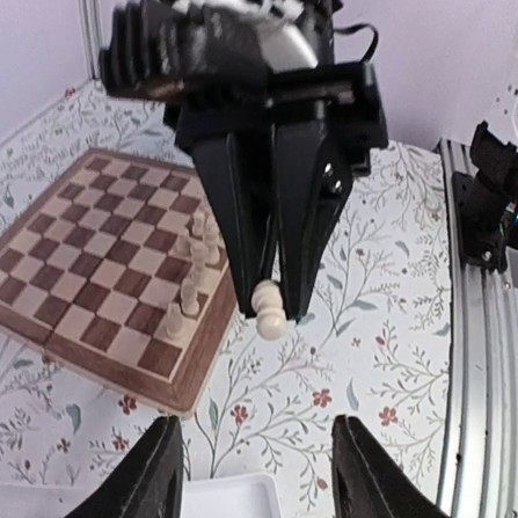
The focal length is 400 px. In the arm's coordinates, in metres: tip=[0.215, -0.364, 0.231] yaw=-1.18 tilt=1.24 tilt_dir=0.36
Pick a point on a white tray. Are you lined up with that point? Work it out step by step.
White tray: pixel (242, 495)
Going straight down, the gripper lands at: (235, 512)
Error right in the picture ≈ 0.006 m
Error up in the picture ≈ 0.014 m
Picture right, in the arm's axes = (cos(yaw), sin(yaw)) = (cos(-1.18), sin(-1.18)) = (0.381, -0.925)
Picture up, in the arm's axes = (-sin(yaw), cos(yaw)) = (0.925, 0.381)
Move = error right × picture right + error up × picture up = 0.006 × (0.381, -0.925) + 0.014 × (0.925, 0.381) = (0.015, 0.000) m
Goal = tip + move = (0.215, -0.364) + (0.015, 0.000) = (0.230, -0.364) m
Distance to move = √(0.015² + 0.000²) = 0.015 m
Lined up (within 0.02 m)? 0.015 < 0.02, so yes
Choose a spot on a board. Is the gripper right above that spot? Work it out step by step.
Board: pixel (82, 277)
Going straight down, the gripper lands at: (235, 512)
Error right in the picture ≈ -0.159 m
Error up in the picture ≈ 0.201 m
Picture right, in the arm's axes = (cos(yaw), sin(yaw)) = (cos(-1.18), sin(-1.18)) = (0.381, -0.925)
Picture up, in the arm's axes = (-sin(yaw), cos(yaw)) = (0.925, 0.381)
Move = error right × picture right + error up × picture up = -0.159 × (0.381, -0.925) + 0.201 × (0.925, 0.381) = (0.125, 0.224) m
Goal = tip + move = (0.215, -0.364) + (0.125, 0.224) = (0.340, -0.140) m
Distance to move = √(0.125² + 0.224²) = 0.257 m
Lined up (within 0.02 m)? 0.257 ≥ 0.02, so no
